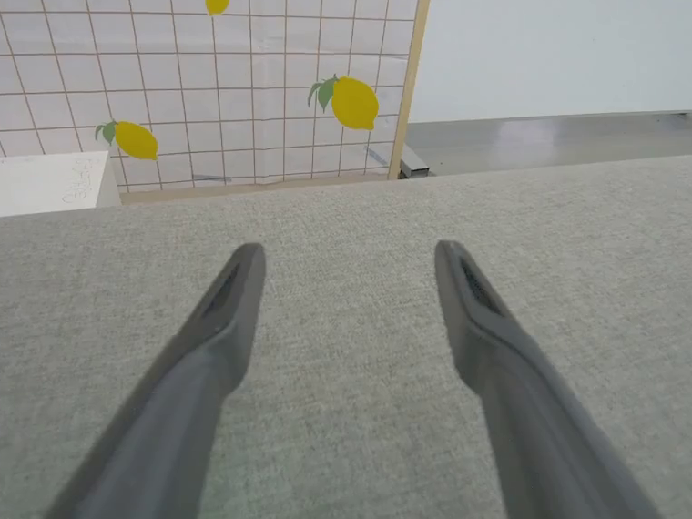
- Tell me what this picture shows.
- It shows a gripper's two fingers reaching over an empty grey textured surface, with a white object at the left edge and a white gridded backdrop with yellow lemons at the back.
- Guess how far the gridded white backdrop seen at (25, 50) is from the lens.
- The z-distance from the camera to the gridded white backdrop seen at (25, 50) is 20.3 inches.
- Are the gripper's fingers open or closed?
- Open, with a gap between them
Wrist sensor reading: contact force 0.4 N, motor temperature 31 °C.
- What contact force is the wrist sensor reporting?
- The wrist sensor reports a contact force of 0.4 N.
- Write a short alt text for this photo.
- Two dark gripper fingers over a bare grey surface, with a lemon-decorated grid backdrop behind it.
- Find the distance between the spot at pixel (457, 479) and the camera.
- Relative to the camera, the spot at pixel (457, 479) sits at a depth of 4.2 inches.
